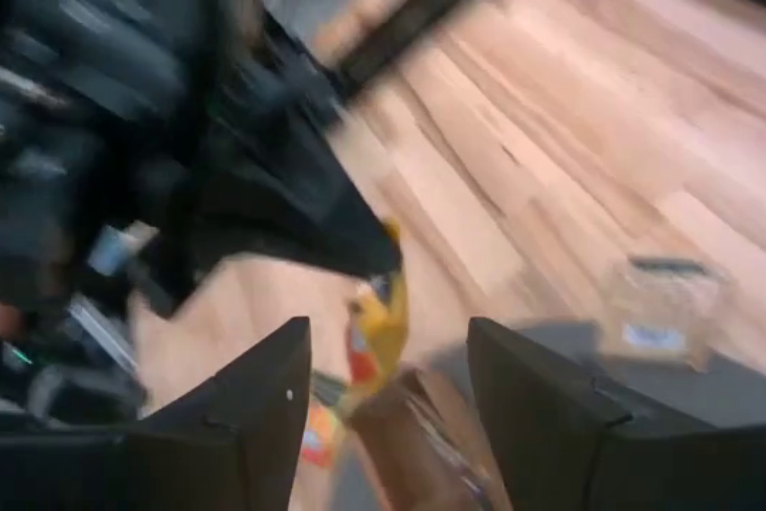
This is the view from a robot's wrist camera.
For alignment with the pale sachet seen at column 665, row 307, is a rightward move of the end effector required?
yes
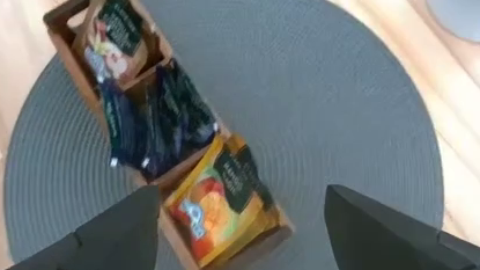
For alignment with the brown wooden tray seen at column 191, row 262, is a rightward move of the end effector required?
no
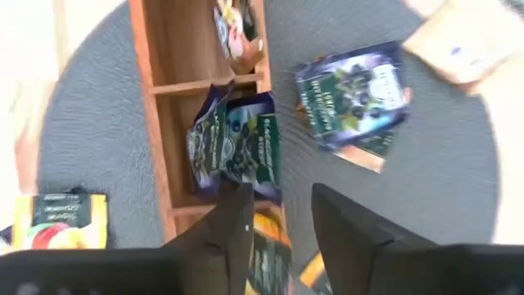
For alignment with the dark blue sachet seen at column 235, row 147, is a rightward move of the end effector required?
no
